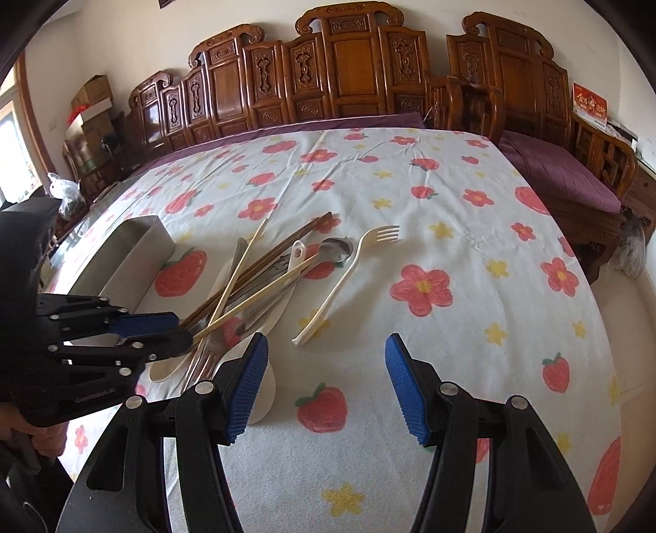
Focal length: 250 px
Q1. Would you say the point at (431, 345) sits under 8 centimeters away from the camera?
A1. no

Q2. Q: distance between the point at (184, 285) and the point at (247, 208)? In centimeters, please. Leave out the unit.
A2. 14.4

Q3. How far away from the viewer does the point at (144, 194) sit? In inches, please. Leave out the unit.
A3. 20.8

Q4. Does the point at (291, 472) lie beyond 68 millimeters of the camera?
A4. yes

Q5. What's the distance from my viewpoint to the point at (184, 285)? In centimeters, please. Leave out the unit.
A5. 25.8

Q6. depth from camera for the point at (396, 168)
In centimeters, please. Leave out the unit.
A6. 36.2

